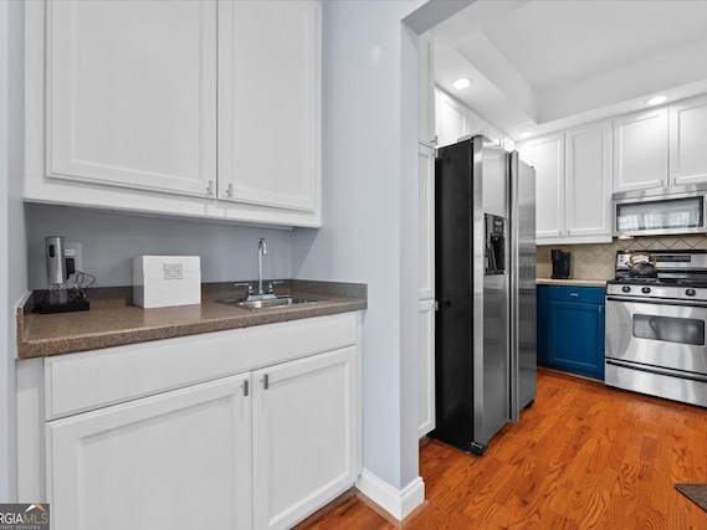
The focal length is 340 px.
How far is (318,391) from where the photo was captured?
4.73 ft

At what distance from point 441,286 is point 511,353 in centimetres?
70

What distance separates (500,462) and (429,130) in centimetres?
186

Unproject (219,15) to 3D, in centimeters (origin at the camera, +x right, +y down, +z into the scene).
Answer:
(-56, -104, 145)

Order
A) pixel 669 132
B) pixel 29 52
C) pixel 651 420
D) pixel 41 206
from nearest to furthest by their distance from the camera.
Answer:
pixel 29 52 → pixel 41 206 → pixel 651 420 → pixel 669 132

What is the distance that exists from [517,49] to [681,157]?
1.68 meters

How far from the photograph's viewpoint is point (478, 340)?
6.30 ft

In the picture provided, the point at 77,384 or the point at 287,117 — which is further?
the point at 287,117

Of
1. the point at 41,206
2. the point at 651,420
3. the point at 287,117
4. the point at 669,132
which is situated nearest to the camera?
the point at 41,206

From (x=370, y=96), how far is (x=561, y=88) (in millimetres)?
2925

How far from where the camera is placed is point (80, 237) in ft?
4.75

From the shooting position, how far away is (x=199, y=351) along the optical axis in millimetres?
1109

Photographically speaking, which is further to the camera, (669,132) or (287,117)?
(669,132)

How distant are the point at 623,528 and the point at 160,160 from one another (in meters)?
2.38

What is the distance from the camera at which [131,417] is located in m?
0.97

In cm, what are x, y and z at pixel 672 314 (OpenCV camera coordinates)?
(257, 40, 262)

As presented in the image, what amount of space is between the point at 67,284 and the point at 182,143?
2.42ft

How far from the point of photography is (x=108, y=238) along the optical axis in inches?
59.6

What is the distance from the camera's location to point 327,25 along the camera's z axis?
71.7 inches

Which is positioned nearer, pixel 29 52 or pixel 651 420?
pixel 29 52

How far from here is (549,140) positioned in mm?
3579

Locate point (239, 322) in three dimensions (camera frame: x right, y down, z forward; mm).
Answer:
(-390, 197, 1188)

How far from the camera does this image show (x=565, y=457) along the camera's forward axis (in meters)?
1.87
